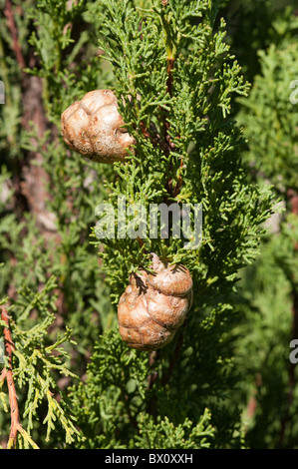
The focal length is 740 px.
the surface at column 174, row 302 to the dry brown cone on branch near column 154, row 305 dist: 0.007 m
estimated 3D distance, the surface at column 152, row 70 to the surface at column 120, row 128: 0.024 m
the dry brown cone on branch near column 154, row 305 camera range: 0.248 m
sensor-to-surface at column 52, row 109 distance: 0.340 m
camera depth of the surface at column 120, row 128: 0.259 m
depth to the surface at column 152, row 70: 0.261 m
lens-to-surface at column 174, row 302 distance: 0.251 m
